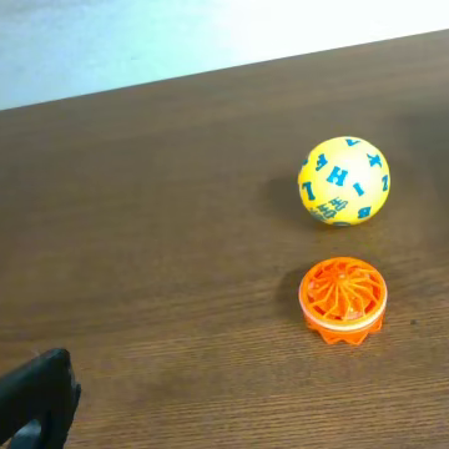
**If pixels are streamed from the bottom row upward, does the yellow ball @ 343,175 arrive before the toy @ 343,287?**
no

**Reading the image from its top edge downward, does the toy @ 343,287 come before the yellow ball @ 343,175?**
no

